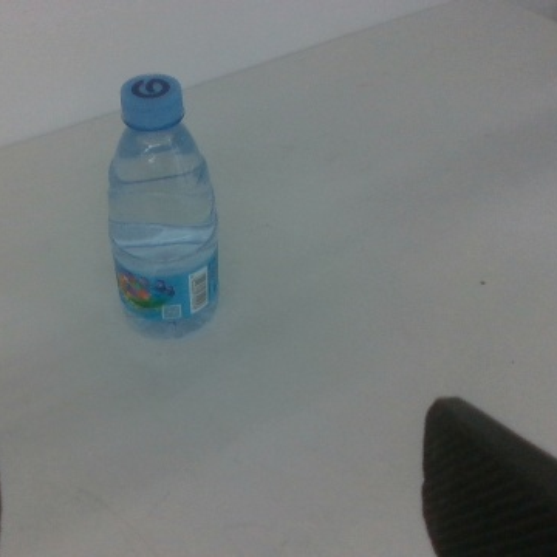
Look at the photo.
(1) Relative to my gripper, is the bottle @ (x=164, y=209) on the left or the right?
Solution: left
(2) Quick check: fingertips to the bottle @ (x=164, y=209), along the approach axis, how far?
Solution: 10.8 inches
